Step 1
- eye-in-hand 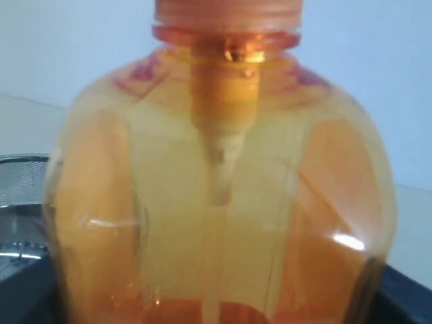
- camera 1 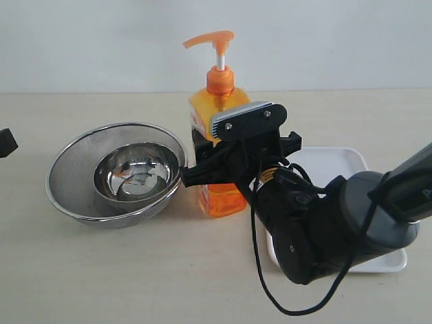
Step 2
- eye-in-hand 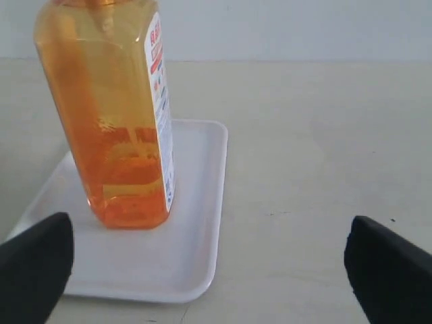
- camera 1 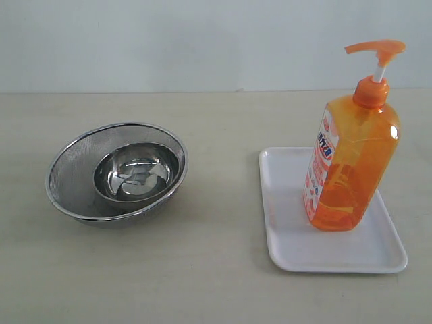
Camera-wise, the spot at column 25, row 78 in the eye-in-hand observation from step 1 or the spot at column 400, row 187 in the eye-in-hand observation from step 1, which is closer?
Looking at the spot at column 25, row 78 in the eye-in-hand observation from step 1 and the spot at column 400, row 187 in the eye-in-hand observation from step 1, what sits nearer the lens is the spot at column 400, row 187 in the eye-in-hand observation from step 1.
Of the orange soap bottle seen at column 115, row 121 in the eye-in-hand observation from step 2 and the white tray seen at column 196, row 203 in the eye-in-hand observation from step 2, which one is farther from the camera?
From the camera's viewpoint, the farther of the white tray seen at column 196, row 203 in the eye-in-hand observation from step 2 and the orange soap bottle seen at column 115, row 121 in the eye-in-hand observation from step 2 is the white tray.
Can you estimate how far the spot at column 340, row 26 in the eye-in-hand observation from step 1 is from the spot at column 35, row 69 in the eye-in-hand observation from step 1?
The spot at column 35, row 69 in the eye-in-hand observation from step 1 and the spot at column 340, row 26 in the eye-in-hand observation from step 1 are 53.1 cm apart.
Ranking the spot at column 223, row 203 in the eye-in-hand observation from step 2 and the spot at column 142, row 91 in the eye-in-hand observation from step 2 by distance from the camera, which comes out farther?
From the camera's viewpoint, the farther of the spot at column 223, row 203 in the eye-in-hand observation from step 2 and the spot at column 142, row 91 in the eye-in-hand observation from step 2 is the spot at column 223, row 203 in the eye-in-hand observation from step 2.
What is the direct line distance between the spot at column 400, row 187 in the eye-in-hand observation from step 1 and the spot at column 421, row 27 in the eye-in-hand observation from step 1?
As the crow flies, the spot at column 400, row 187 in the eye-in-hand observation from step 1 to the spot at column 421, row 27 in the eye-in-hand observation from step 1 is 18.8 cm.
